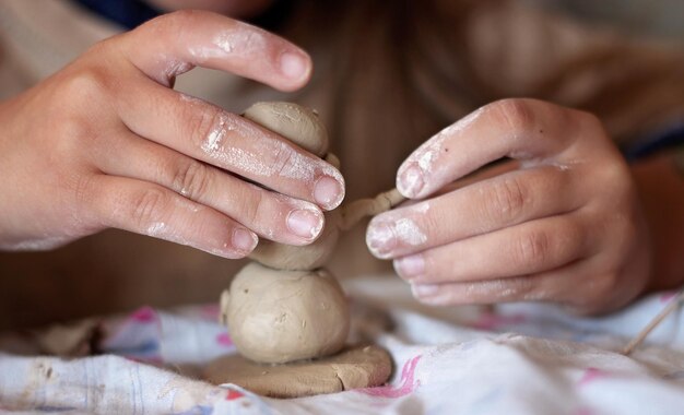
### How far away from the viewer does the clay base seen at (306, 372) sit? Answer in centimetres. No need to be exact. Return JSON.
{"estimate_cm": 32}

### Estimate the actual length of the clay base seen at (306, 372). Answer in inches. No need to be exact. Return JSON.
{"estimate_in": 2}

